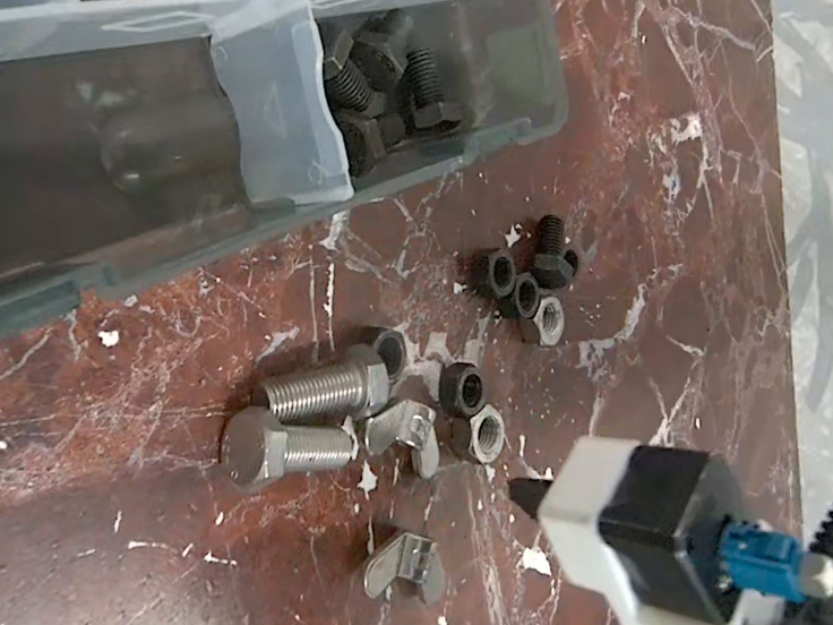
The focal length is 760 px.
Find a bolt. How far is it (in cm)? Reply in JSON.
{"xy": [268, 452], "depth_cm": 25.4}
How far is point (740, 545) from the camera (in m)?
0.20
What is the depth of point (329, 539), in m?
0.30
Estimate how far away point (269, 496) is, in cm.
28.3
